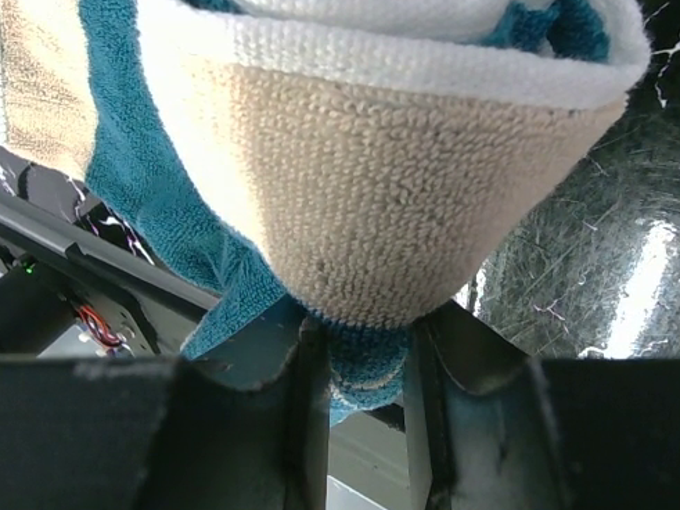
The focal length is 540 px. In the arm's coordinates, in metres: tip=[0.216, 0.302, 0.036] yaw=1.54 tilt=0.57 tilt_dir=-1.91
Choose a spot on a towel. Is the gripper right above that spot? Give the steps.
Towel: pixel (320, 68)
Spot straight below the gripper: (417, 201)
Gap right in the picture ≈ 0.018 m (measured parallel to the ground, though from here the point appears left of the landing spot)
Gap up in the picture ≈ 0.081 m
Picture right, in the arm's axes = (cos(yaw), sin(yaw)) = (cos(1.54), sin(1.54)) = (0.031, 1.000)
Picture up, in the arm's axes = (-sin(yaw), cos(yaw)) = (-1.000, 0.031)
Move = gap right * picture right + gap up * picture up = 0.018 * (0.031, 1.000) + 0.081 * (-1.000, 0.031) = (-0.080, 0.021) m
New position = tip + move = (0.216, 0.302) + (-0.080, 0.021) = (0.136, 0.323) m
Distance to move = sqrt((-0.080)^2 + 0.021^2) = 0.083 m
Lined up (within 0.02 m)? 0.083 >= 0.02, so no
